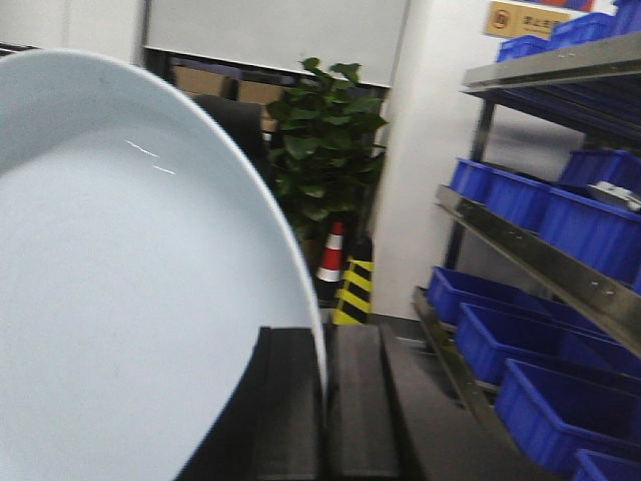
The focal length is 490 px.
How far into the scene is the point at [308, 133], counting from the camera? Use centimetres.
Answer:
286.0 centimetres
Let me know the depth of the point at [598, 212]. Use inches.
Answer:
50.0 inches
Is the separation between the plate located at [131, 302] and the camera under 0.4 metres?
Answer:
yep
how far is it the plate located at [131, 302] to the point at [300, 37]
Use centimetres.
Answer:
319.1 centimetres
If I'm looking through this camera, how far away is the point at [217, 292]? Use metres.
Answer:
0.146 metres
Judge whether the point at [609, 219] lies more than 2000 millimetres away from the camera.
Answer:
nope
